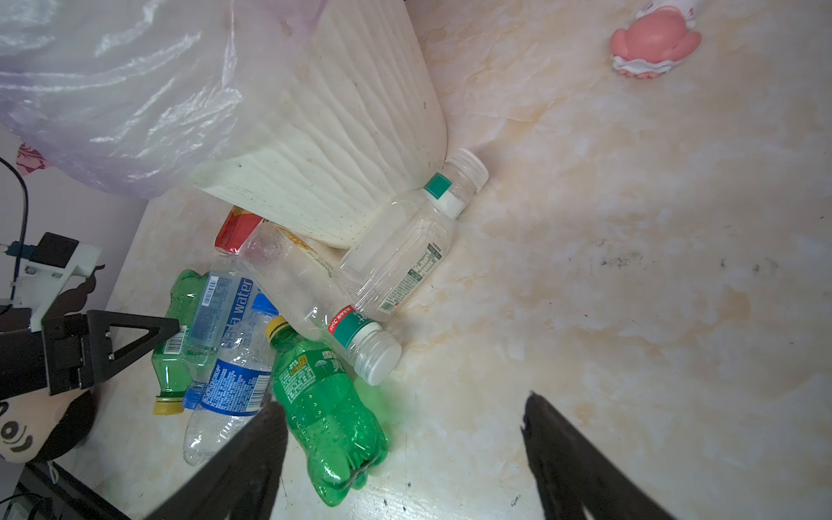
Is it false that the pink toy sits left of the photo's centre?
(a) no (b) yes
b
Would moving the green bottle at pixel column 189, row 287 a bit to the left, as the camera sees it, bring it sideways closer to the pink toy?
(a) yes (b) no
b
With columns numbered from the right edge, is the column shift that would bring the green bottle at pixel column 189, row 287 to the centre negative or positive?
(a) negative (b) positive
a
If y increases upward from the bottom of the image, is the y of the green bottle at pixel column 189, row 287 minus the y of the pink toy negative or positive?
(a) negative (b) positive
a
